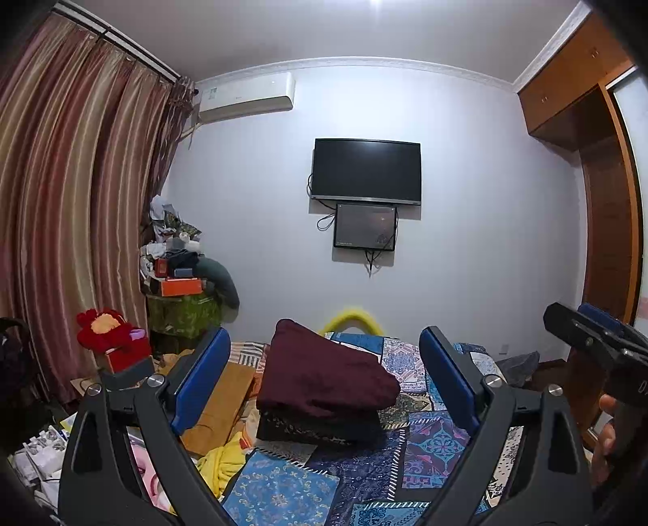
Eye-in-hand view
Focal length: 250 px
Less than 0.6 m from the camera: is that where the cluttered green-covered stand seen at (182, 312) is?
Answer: no
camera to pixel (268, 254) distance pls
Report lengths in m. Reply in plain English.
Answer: 1.73 m.
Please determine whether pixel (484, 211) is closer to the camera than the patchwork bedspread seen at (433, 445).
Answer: no
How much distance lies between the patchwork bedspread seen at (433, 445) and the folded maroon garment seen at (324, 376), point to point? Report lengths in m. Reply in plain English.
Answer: Best guess: 0.31 m.
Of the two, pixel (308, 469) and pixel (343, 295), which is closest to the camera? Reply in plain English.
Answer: Looks like pixel (308, 469).
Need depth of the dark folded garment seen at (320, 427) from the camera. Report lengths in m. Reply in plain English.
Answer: 0.43 m from the camera.
